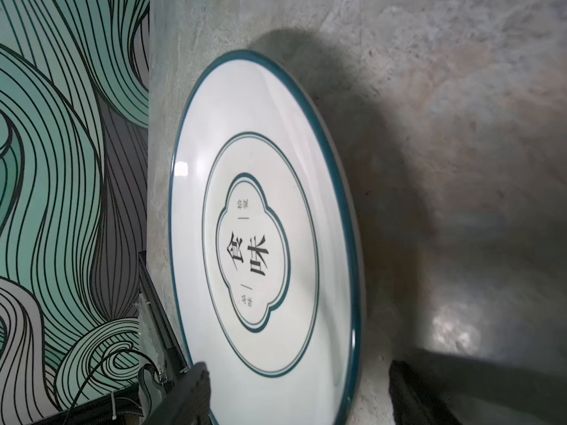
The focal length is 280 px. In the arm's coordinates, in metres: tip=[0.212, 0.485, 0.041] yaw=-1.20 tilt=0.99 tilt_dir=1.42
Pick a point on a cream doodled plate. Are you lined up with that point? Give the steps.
Cream doodled plate: pixel (268, 283)
Where the gripper would land if it went straight down: (335, 357)
Offset right in the picture ≈ -0.053 m
Offset up in the picture ≈ 0.015 m
Picture right, in the arm's axes = (cos(yaw), sin(yaw)) = (cos(-1.20), sin(-1.20)) = (0.362, -0.932)
Picture up, in the arm's axes = (-sin(yaw), cos(yaw)) = (0.932, 0.362)
Move = offset right * picture right + offset up * picture up = -0.053 * (0.362, -0.932) + 0.015 * (0.932, 0.362) = (-0.005, 0.055) m
New position = tip + move = (0.212, 0.485) + (-0.005, 0.055) = (0.207, 0.540) m
Length of the move = sqrt((-0.005)^2 + 0.055^2) = 0.055 m
Lined up (within 0.02 m)? 0.055 >= 0.02, so no
